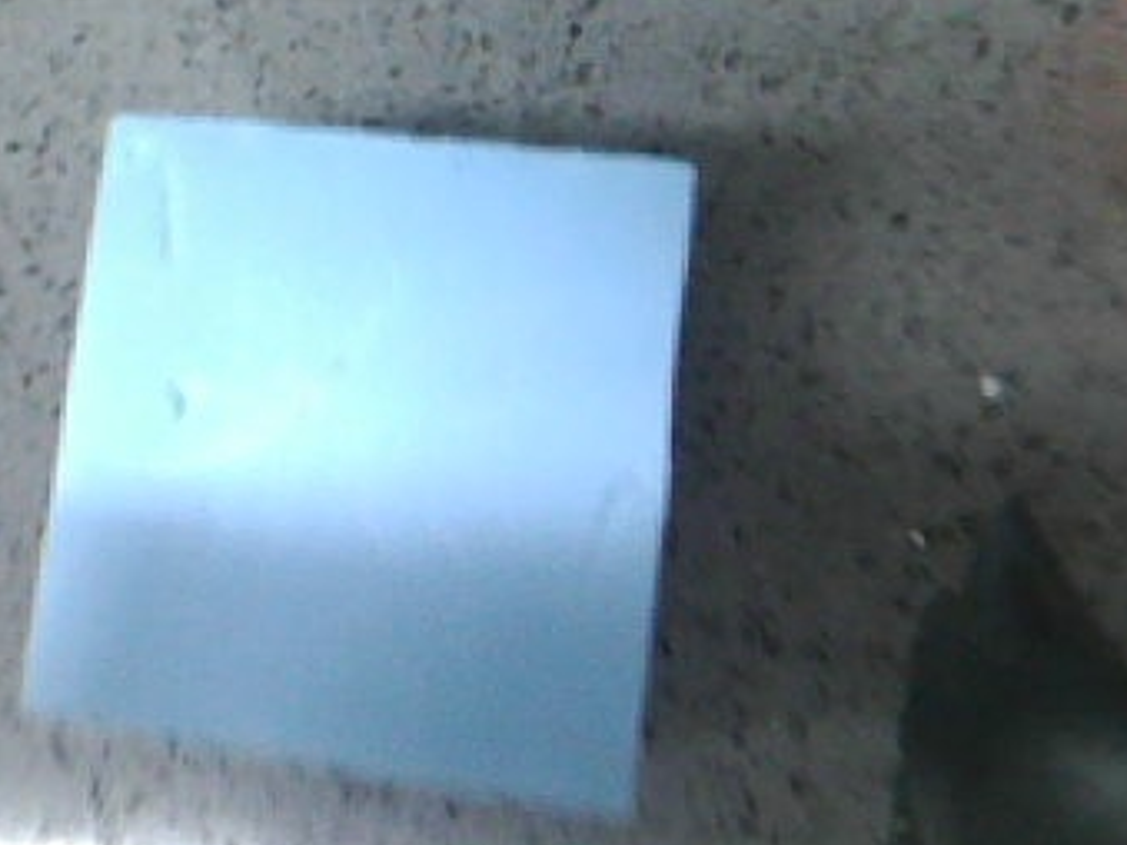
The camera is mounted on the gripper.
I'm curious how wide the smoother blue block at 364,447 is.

Best guess: 2.3 inches.

